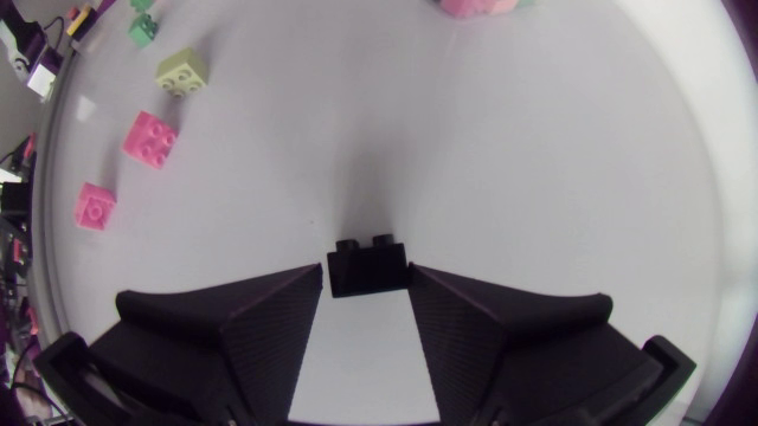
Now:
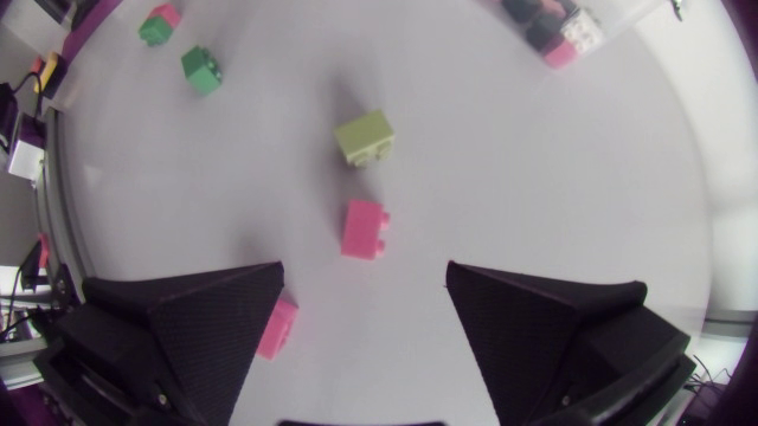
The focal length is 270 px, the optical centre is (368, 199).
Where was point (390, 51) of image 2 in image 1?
[255, 9]
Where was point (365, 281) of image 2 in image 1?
[149, 190]
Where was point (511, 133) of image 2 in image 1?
[331, 71]
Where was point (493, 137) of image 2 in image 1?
[303, 75]
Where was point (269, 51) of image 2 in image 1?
[185, 17]
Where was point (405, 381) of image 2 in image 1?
hidden
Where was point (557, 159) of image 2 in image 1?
[397, 106]
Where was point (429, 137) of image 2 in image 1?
[238, 75]
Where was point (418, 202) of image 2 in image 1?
[202, 130]
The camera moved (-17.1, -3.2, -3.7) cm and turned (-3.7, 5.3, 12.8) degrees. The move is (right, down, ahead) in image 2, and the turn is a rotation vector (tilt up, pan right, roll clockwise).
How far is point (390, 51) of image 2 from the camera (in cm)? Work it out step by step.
In image 1: (255, 9)
Lens distortion: too large to triangulate
Depth by eye ≈ 19.6 cm
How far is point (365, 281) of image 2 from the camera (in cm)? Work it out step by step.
In image 1: (149, 190)
Lens distortion: too large to triangulate
Depth by eye ≈ 17.2 cm
